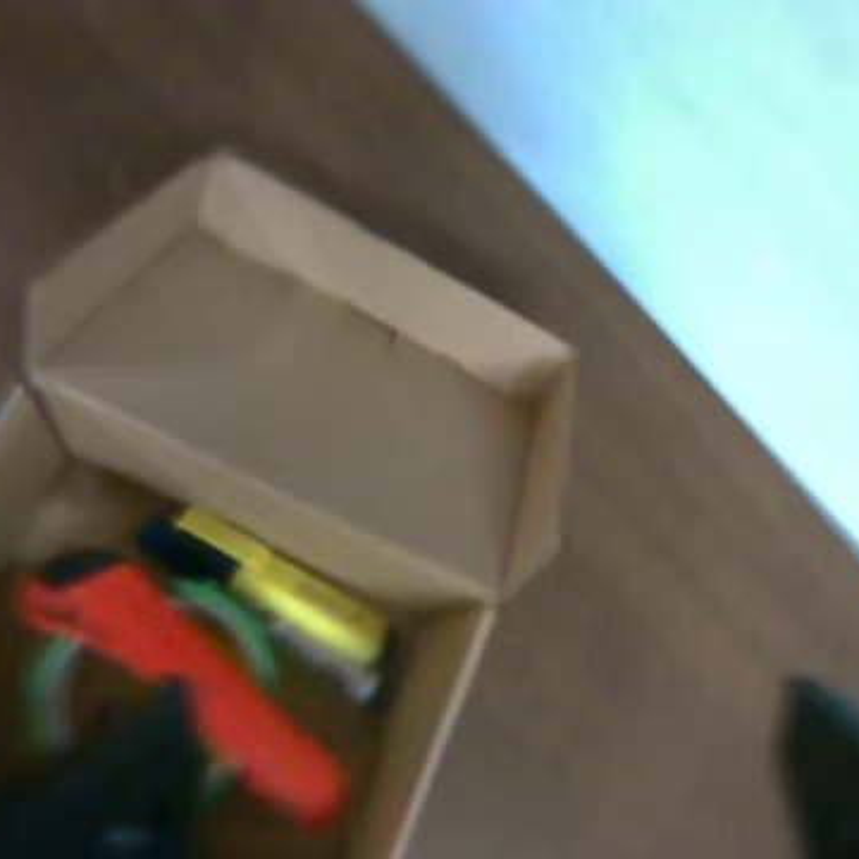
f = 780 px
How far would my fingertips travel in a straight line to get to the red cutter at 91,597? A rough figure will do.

25 centimeters

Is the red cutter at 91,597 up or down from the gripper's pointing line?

down

